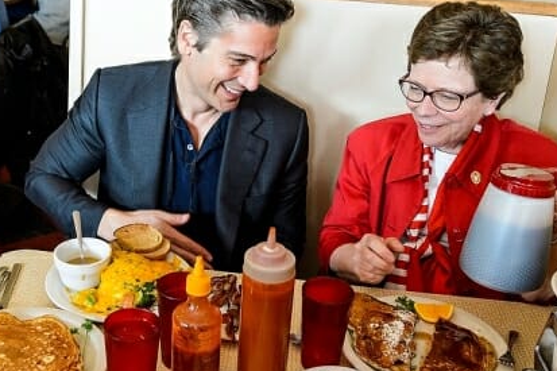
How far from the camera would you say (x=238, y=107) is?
1.81m

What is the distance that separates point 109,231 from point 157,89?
1.37 ft

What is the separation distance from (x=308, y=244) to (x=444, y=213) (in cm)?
70

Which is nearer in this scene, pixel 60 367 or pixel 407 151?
pixel 60 367

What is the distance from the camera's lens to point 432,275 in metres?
1.72

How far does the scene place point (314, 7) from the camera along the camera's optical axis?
2024 millimetres

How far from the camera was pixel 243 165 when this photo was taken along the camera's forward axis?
5.91 feet

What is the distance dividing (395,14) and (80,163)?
1.00m

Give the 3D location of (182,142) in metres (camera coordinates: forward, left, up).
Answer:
(1.86, 0.26, 0.12)

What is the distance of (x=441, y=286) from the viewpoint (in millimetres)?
1703

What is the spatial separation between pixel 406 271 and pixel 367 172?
26 cm

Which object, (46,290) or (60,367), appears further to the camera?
(46,290)

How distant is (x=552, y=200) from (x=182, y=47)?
951 millimetres

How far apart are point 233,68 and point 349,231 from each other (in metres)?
0.50

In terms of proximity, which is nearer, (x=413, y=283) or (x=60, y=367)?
(x=60, y=367)

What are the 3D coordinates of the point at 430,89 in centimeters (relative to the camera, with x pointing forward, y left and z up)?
(163, -34, 22)

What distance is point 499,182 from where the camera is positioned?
1.25m

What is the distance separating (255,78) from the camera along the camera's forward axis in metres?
1.69

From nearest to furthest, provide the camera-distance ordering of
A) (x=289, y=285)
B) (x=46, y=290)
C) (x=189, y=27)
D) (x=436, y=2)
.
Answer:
1. (x=289, y=285)
2. (x=46, y=290)
3. (x=189, y=27)
4. (x=436, y=2)

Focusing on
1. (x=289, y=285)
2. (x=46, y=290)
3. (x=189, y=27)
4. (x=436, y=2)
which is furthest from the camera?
(x=436, y=2)

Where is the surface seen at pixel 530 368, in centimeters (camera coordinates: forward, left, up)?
(120, -41, -30)

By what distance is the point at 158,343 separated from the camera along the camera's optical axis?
1.12 metres

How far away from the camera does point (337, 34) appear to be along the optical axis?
207 cm
